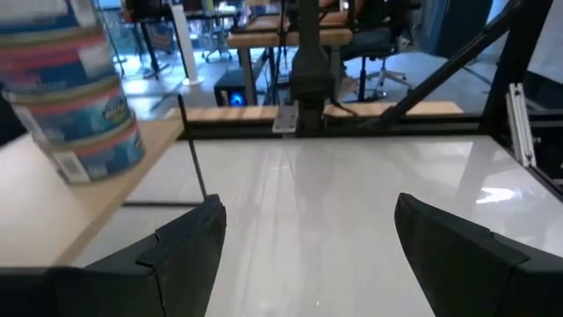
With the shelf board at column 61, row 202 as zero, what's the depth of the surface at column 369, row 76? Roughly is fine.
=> ~2665 mm
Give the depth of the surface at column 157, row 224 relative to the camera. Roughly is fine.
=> ~421 mm
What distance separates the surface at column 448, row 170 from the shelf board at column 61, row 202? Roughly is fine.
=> ~529 mm
